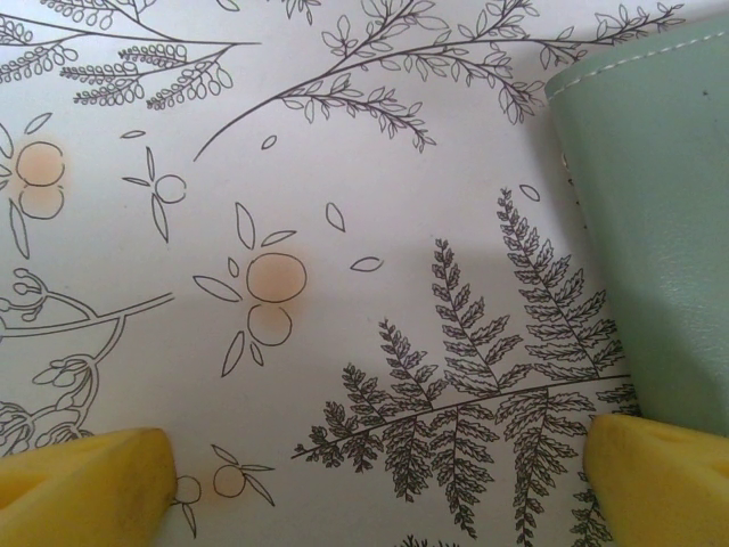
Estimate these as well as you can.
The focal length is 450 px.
Q: What's the z-distance of the spot at pixel 74,248 from the camera? A rough figure will do.
A: 10cm
Q: Estimate the real-world distance between the spot at pixel 537,198 and the spot at pixel 108,45. A rough figure will do.
A: 10cm
Q: Tell me the distance from the viewpoint to the spot at pixel 276,235. A rough figure will do.
A: 10cm
Q: How far do you reckon the spot at pixel 276,235 is from the spot at pixel 74,248? A rough figure will do.
A: 4cm
Q: What's the depth to the spot at pixel 247,348? A rough figure will do.
A: 9cm
